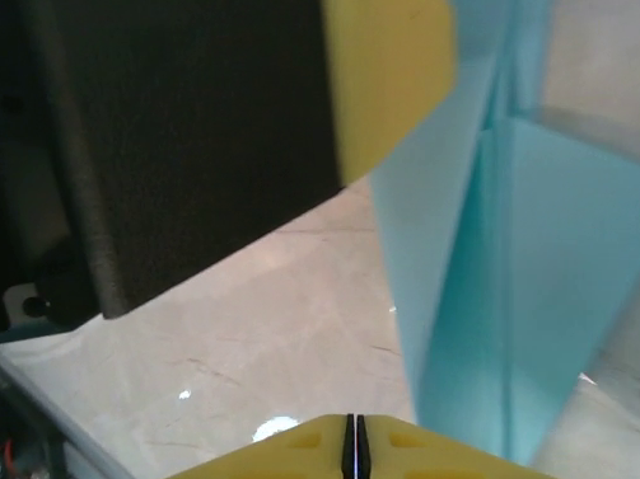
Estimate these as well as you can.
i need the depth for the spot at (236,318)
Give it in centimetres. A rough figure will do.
about 18 cm
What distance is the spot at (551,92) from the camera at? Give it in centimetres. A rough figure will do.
about 10 cm
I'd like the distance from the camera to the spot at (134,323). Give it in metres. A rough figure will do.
about 0.23 m
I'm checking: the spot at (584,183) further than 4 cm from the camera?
yes
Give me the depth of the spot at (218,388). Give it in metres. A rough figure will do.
about 0.20 m
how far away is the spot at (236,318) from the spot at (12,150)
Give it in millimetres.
about 120 mm
